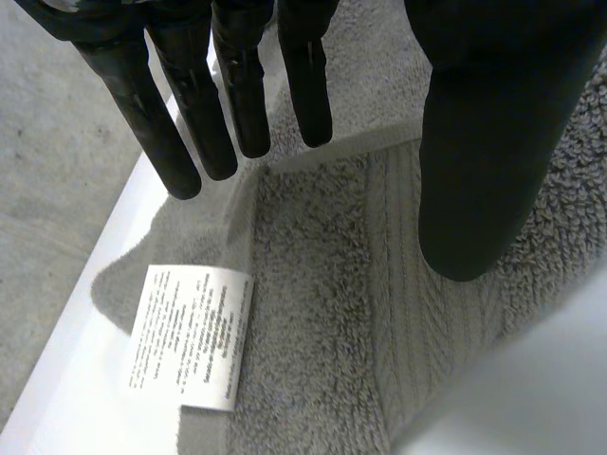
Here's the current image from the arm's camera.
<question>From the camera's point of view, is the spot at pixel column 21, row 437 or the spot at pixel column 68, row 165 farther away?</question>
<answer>The spot at pixel column 68, row 165.</answer>
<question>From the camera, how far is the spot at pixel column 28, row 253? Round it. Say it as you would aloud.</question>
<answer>Twenty-one inches.</answer>
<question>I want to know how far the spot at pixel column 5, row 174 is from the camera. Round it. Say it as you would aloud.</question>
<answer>Twenty-one inches.</answer>
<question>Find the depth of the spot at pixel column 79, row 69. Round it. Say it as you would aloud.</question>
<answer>Twenty-six inches.</answer>
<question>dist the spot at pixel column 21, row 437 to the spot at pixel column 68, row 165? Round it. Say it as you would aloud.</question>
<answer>Sixteen inches.</answer>
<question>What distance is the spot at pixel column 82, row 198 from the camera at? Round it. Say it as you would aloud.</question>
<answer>Twenty-four inches.</answer>
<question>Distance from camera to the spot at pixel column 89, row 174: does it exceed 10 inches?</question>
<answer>Yes.</answer>
